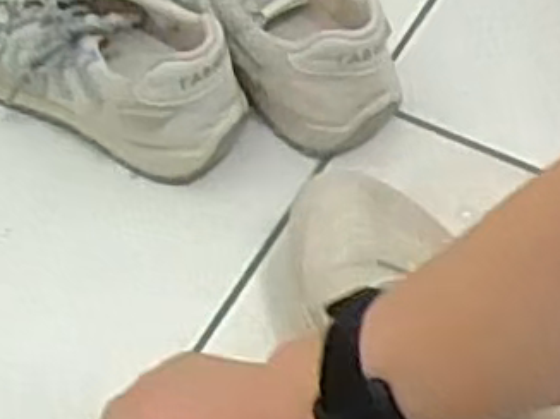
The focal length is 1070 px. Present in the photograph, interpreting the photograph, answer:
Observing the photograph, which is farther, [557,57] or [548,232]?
[557,57]

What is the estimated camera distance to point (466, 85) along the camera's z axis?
0.781m

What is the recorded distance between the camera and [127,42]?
2.287ft

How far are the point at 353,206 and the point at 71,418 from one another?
20.8cm

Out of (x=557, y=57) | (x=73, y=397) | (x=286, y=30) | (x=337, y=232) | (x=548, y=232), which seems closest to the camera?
(x=548, y=232)

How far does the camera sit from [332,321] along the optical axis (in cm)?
41.3

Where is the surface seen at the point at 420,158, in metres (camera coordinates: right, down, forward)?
(0.087, -0.032, 0.668)

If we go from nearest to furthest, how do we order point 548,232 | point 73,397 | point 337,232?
point 548,232 → point 337,232 → point 73,397

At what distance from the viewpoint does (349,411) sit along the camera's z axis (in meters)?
0.392

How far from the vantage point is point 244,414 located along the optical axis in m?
0.418

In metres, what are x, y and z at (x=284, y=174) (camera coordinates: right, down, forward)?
(0.003, -0.022, 0.689)

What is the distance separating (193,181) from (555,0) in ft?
0.996

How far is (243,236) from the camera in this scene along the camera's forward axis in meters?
0.673

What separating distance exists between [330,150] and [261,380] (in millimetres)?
272

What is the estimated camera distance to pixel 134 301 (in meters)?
0.645

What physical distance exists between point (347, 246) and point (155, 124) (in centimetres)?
14.5

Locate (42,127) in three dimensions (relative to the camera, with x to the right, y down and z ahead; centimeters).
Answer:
(-15.1, -5.1, 69.8)

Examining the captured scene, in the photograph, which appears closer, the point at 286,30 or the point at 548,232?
the point at 548,232

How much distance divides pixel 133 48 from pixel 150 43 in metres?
0.012

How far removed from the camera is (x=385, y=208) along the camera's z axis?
582mm

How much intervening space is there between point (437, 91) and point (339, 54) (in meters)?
0.178

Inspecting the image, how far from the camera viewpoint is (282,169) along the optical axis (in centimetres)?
68.9

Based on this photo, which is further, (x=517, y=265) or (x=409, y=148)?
(x=409, y=148)
